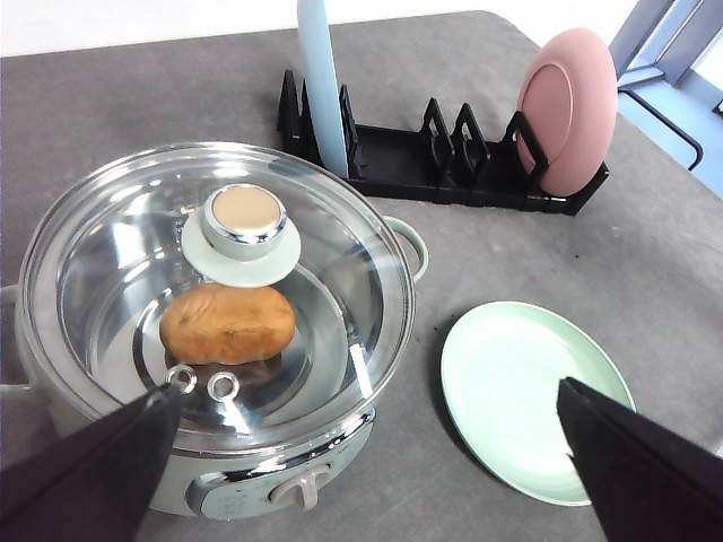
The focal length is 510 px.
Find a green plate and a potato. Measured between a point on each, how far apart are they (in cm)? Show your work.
Green plate: pixel (508, 355), depth ~ 53.3 cm
Potato: pixel (217, 322), depth ~ 35.7 cm
Gap in the image plane ~ 25.4 cm
Depth gap = 53.3 - 35.7 = 17.6 cm
Straight-line distance = sqrt(gap in the image plane**2 + depth gap**2) = sqrt(25.4**2 + 17.6**2) = 30.9 cm
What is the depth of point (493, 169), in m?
0.709
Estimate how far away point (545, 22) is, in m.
1.215
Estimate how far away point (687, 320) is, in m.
0.645
